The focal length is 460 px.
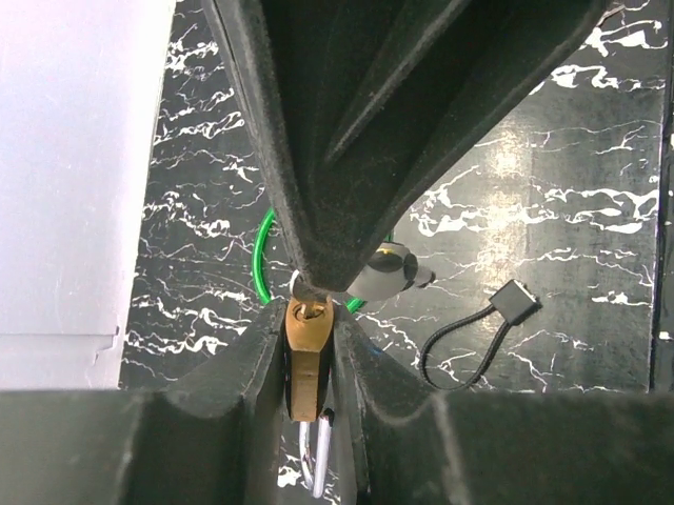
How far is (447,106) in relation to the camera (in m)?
0.081

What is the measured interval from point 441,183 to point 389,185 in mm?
437

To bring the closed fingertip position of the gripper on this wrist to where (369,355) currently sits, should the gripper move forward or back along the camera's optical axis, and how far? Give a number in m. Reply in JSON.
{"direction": "back", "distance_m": 0.049}

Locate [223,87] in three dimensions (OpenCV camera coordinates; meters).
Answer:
(-0.176, -0.255, 0.699)

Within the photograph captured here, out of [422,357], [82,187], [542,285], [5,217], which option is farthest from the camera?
[82,187]

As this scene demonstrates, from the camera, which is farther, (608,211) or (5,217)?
(5,217)

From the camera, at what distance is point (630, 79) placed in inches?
17.03

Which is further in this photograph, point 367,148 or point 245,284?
point 245,284

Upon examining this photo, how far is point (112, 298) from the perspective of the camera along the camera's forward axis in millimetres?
736

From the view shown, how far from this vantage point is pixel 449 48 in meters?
0.074

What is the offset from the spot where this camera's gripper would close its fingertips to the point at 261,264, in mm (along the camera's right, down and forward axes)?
(-92, -3, 463)

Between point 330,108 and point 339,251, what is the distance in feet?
0.093

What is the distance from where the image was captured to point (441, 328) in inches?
19.05

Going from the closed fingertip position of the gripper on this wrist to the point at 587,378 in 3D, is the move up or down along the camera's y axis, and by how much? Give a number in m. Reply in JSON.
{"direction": "down", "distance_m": 0.093}

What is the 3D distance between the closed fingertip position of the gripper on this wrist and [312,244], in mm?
66

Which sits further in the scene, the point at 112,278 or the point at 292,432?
the point at 112,278

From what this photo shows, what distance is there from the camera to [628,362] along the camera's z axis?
0.401 meters

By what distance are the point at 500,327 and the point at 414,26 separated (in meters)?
0.426

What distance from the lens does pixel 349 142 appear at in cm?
7.8

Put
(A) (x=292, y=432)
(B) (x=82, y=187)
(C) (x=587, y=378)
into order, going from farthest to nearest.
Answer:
(B) (x=82, y=187) → (A) (x=292, y=432) → (C) (x=587, y=378)

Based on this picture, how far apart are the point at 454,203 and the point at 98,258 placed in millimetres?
557

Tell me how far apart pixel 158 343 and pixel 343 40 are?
0.704 meters

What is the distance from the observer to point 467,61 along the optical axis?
3.05 inches

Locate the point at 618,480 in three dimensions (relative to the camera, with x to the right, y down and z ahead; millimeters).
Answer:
(19, 15, 31)

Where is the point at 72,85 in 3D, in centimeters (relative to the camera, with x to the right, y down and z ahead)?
(-39.8, -25.1, 66.2)

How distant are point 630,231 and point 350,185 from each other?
0.421 meters

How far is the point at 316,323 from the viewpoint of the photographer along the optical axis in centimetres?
11.6
